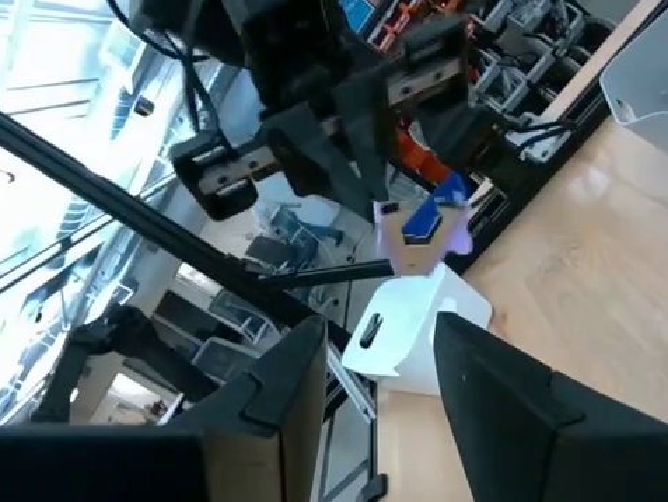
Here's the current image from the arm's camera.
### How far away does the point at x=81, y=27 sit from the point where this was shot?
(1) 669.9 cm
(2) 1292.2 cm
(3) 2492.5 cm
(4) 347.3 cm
(4) 347.3 cm

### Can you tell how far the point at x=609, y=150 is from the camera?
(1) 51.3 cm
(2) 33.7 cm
(1) 51.3 cm

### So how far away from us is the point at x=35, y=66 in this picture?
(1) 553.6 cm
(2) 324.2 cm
(2) 324.2 cm

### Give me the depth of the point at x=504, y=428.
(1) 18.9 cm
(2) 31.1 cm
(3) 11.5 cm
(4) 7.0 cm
(4) 7.0 cm

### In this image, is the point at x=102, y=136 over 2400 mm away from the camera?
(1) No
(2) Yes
(2) Yes

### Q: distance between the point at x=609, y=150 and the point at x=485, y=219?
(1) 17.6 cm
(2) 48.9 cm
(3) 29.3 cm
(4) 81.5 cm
(1) 17.6 cm

